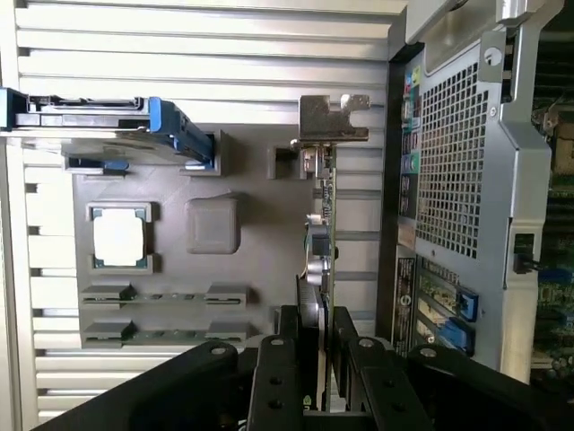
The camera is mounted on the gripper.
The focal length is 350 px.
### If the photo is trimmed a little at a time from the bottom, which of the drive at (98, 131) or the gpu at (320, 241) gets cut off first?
the gpu

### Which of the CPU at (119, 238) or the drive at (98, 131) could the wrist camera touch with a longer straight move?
the CPU

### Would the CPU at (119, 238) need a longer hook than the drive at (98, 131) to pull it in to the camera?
yes

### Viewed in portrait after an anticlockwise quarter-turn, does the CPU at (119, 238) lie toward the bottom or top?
bottom

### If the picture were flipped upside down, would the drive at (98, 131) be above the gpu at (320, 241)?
no

